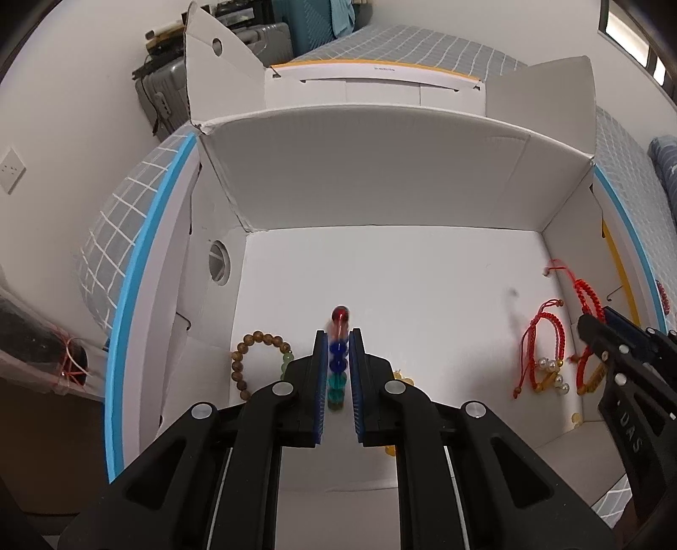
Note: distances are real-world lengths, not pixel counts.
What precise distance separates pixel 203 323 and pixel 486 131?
0.232 metres

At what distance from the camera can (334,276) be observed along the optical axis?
0.216 m

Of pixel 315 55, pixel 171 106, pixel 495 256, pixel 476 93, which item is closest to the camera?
pixel 495 256

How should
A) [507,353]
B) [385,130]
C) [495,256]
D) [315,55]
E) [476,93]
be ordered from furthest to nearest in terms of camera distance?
[315,55] > [476,93] > [495,256] > [507,353] > [385,130]

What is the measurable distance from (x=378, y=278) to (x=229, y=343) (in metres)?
0.131

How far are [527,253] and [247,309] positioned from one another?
281 mm

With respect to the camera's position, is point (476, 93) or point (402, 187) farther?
point (476, 93)

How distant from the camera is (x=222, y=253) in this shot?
188 millimetres

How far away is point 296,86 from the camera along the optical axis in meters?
0.297

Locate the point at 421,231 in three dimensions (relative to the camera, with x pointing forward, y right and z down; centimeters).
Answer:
(23.3, 8.0, -4.4)

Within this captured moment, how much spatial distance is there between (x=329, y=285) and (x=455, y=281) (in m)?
0.109

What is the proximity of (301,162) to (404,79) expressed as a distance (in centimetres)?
27.2

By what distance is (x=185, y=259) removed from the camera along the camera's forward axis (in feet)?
0.435

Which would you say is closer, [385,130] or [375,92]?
[385,130]

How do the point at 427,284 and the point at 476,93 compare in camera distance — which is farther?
the point at 476,93

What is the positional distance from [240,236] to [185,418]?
7.37 inches

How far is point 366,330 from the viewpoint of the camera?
19.5 centimetres

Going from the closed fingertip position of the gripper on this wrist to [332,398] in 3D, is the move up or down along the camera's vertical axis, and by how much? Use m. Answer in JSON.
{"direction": "down", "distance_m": 0.046}

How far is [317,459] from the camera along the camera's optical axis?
153mm

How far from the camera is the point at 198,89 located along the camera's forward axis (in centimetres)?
12.7

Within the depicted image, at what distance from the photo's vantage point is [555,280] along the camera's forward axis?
8.10 inches

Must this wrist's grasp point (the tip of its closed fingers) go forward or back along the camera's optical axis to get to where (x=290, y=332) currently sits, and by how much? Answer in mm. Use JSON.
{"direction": "forward", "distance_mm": 65}

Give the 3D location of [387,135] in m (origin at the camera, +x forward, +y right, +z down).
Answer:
(0.151, 0.034, -0.093)

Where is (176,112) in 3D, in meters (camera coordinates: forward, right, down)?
(0.452, -0.392, -0.406)

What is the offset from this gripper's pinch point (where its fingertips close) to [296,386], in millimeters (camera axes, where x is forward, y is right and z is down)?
(-53, -12, 0)

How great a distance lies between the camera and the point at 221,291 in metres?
0.183

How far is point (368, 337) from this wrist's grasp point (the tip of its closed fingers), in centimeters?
6.8
